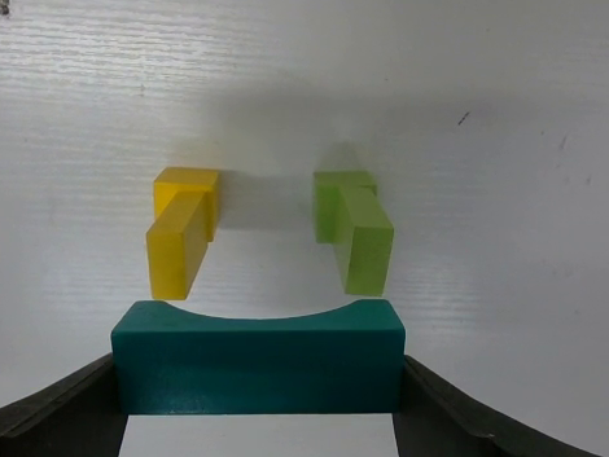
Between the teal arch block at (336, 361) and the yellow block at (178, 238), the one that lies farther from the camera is the yellow block.
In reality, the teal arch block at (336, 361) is 25 mm wide.
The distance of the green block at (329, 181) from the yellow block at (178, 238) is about 79 mm.
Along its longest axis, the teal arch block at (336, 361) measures 75 mm.
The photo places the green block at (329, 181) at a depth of 215 mm.
